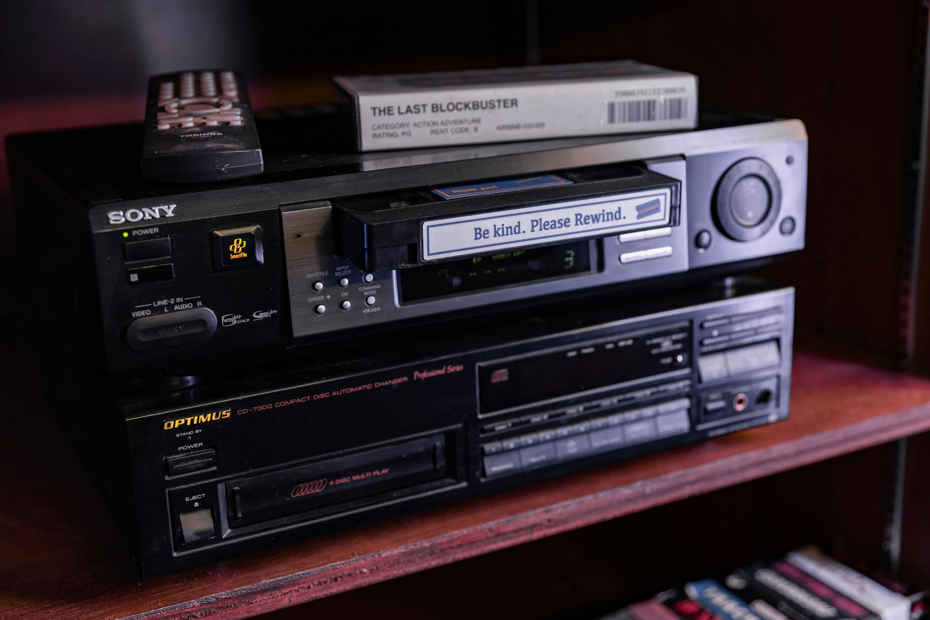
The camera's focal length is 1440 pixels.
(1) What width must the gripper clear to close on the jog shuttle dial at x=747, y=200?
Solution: about 5.1 cm
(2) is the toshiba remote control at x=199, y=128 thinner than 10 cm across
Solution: yes
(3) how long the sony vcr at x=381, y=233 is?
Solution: about 42.2 cm
